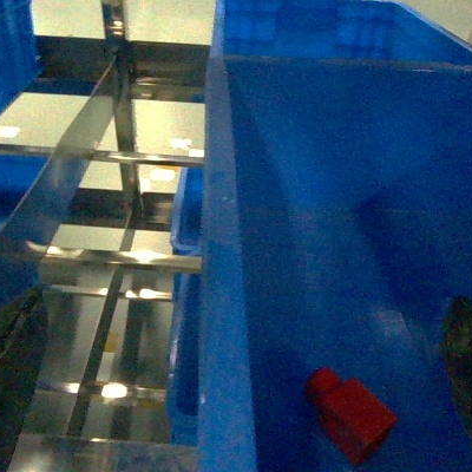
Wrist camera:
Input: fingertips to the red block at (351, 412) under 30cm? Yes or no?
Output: yes
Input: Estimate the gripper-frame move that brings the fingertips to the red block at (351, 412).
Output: right: 8.8cm; down: 20.0cm; forward: 11.7cm
